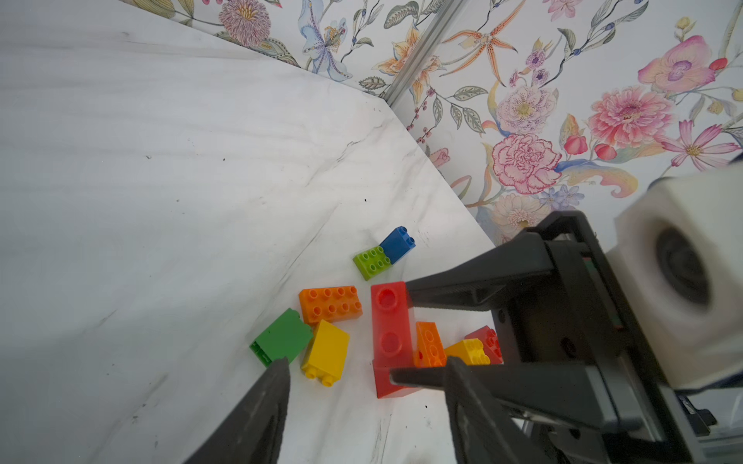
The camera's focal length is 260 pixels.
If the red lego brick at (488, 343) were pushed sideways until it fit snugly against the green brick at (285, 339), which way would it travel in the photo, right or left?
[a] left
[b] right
a
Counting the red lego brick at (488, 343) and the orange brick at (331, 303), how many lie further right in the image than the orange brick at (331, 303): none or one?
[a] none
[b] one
b
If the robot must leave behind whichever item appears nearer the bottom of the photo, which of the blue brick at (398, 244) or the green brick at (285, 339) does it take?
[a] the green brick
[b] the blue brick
b
